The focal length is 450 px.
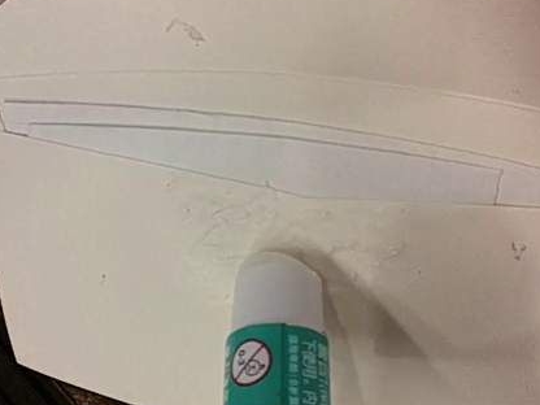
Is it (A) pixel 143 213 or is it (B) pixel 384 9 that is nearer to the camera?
(B) pixel 384 9

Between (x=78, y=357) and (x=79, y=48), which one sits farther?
(x=78, y=357)

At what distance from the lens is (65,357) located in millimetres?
143

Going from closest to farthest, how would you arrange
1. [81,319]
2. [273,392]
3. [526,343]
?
[273,392] → [526,343] → [81,319]

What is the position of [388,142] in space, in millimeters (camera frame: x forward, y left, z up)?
(98, -27, 14)

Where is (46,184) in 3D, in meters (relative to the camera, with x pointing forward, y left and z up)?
(0.124, 0.068, 0.006)

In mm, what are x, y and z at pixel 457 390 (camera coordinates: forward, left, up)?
(110, -53, -52)

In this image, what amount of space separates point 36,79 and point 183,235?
0.214 ft

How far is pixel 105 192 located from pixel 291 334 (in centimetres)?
6.6

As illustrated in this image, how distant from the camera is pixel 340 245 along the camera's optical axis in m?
0.107

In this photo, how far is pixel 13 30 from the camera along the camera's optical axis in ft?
0.378

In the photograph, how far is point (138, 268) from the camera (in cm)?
12.3

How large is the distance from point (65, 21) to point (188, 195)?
0.204 ft

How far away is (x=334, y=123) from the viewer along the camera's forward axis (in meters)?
0.100

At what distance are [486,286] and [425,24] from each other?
64mm

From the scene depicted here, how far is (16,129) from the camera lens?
0.123 metres

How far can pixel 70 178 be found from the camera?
0.397 ft

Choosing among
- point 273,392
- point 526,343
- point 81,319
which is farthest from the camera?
point 81,319

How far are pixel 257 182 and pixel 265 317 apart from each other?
0.110 ft

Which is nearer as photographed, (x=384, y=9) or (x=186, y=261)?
(x=384, y=9)

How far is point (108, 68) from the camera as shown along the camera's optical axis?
0.358ft

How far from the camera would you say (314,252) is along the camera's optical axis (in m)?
0.109

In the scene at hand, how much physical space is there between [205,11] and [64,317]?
4.25 inches
